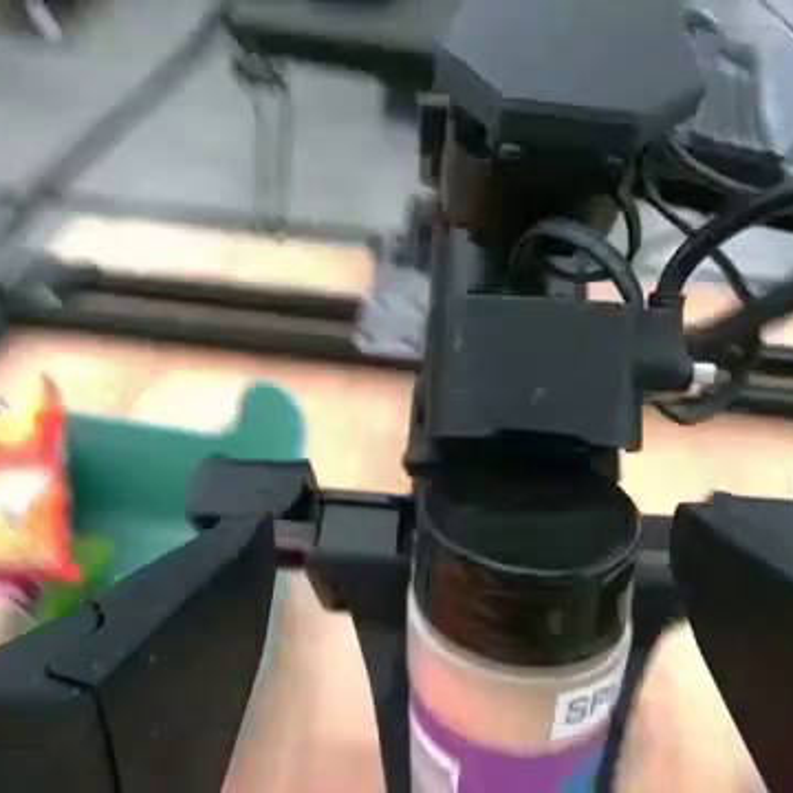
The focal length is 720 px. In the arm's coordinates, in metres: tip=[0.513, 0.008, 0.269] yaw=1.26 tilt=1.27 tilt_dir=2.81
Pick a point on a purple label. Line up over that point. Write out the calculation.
Purple label: at (443, 750)
Where the gripper would land: (441, 676)
Error right in the image ≈ 0.003 m
Error up in the image ≈ -0.001 m
Image right, in the arm's axes = (cos(yaw), sin(yaw)) = (cos(1.26), sin(1.26)) = (0.306, 0.952)
Image up, in the arm's axes = (-sin(yaw), cos(yaw)) = (-0.952, 0.306)
Move = error right × image right + error up × image up = 0.003 × (0.306, 0.952) + (-0.001) × (-0.952, 0.306) = (0.002, 0.003) m
Goal = tip + move = (0.513, 0.008) + (0.002, 0.003) = (0.515, 0.011) m
Length of the move = √(0.002² + 0.003²) = 0.004 m
Lined up already (within 0.02 m)? 0.004 < 0.02, so yes
